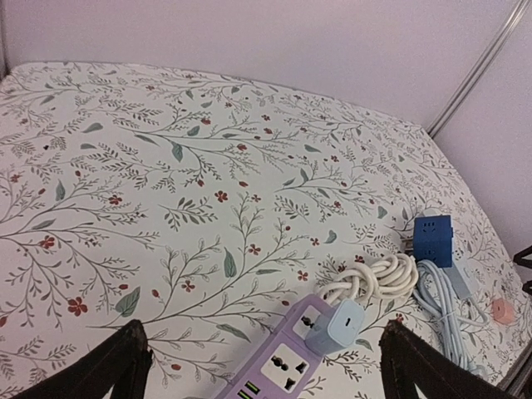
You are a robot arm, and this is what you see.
1. A tray lid slides in from the camera's right side. Which is hidden first: the dark blue cube socket at (434, 239) or the light-blue plug at (337, 324)? Answer in JSON.
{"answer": "the dark blue cube socket"}
2. If a box is put right beside the purple power strip at (283, 362) on its right-hand side in the picture, is it horizontally closer to the dark blue cube socket at (434, 239) than the purple power strip at (283, 362) is? Answer in JSON.
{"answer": "yes"}
3. If someone said the purple power strip at (283, 362) is nearer the camera than the dark blue cube socket at (434, 239), would they be right or wrong? Answer in JSON.
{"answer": "right"}
4. If the light-blue plug at (337, 324) were moved to exactly where the dark blue cube socket at (434, 239) is, would it look smaller in the photo? Answer in JSON.
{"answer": "yes"}
